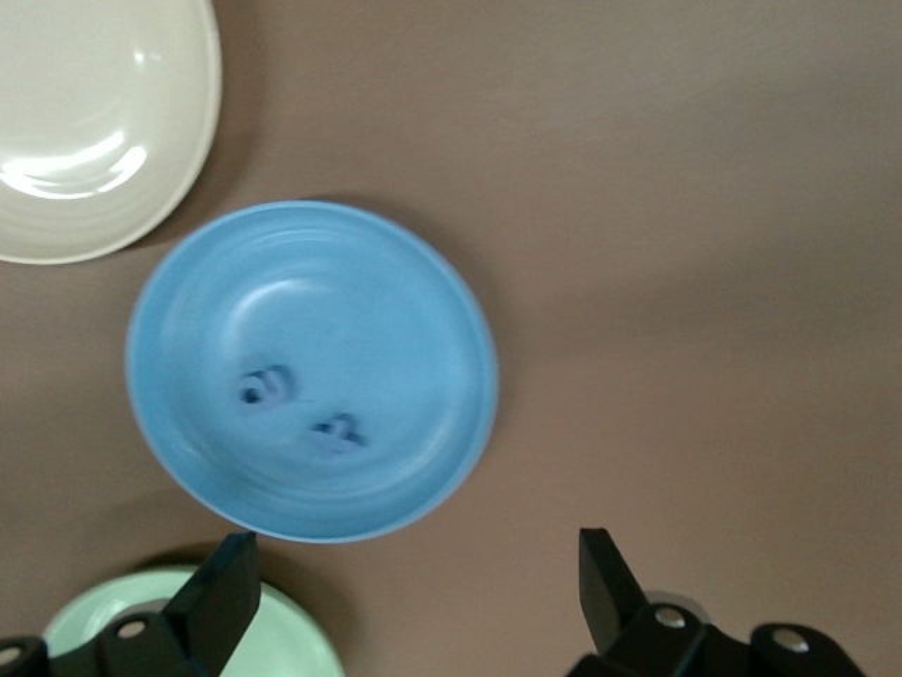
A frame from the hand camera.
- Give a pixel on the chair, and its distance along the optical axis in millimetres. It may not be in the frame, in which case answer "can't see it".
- can't see it
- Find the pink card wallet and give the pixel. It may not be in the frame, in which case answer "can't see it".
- can't see it
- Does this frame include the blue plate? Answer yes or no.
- yes
